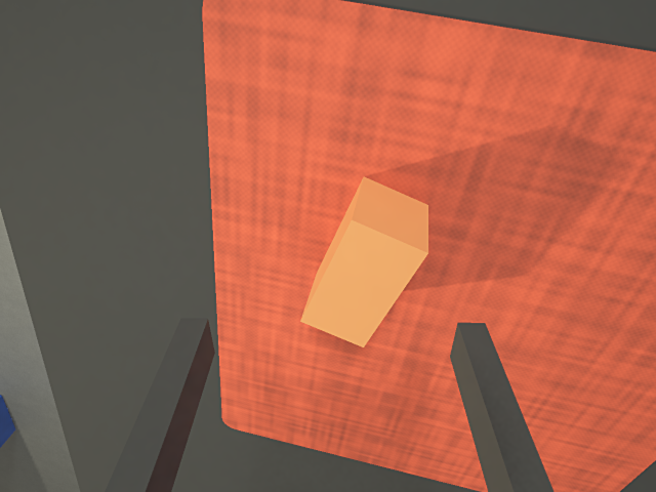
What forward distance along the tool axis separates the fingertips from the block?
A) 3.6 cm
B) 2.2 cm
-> A)
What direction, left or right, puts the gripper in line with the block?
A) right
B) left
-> A)
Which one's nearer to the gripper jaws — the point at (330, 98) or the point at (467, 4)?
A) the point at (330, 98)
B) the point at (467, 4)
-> A)
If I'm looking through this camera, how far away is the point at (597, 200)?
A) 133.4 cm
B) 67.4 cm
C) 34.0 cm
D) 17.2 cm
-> D)
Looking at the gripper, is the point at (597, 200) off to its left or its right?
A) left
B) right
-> B)
